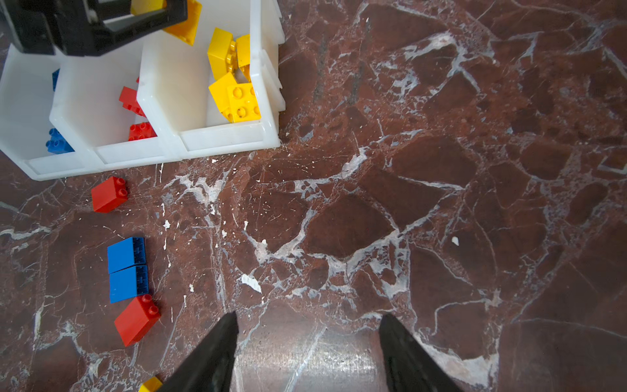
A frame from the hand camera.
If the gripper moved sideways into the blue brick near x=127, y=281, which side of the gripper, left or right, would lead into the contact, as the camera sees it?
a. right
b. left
b
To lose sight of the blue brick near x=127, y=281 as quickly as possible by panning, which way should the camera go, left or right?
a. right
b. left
a
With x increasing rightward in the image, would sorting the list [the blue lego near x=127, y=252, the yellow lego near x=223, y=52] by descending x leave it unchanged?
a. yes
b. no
b
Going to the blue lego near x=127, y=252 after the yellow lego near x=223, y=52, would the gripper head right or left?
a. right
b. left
b
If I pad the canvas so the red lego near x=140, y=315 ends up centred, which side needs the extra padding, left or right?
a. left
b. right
a
